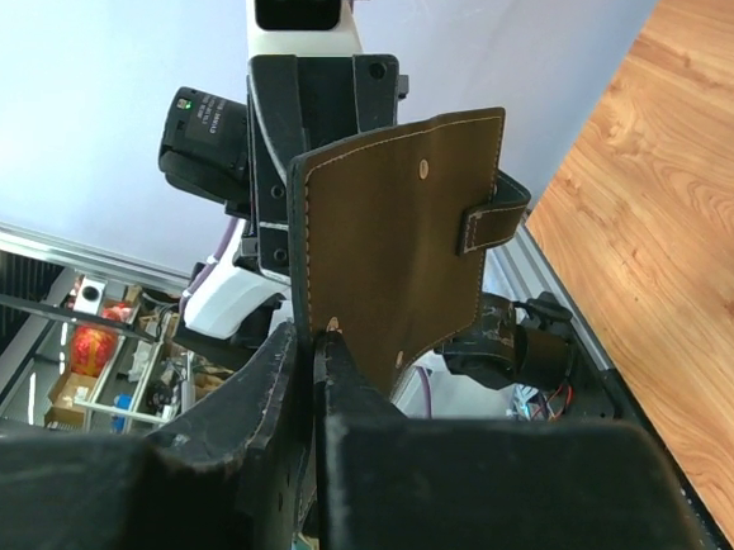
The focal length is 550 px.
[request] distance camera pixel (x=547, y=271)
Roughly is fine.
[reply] ~27 inches
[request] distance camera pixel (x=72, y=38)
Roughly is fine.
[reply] ~26 inches
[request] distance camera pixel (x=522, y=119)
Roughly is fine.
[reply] ~30 inches
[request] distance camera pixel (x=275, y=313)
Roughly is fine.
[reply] ~24 inches
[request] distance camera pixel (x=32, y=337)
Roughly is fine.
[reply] ~168 inches
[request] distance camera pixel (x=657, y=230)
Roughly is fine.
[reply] ~21 inches
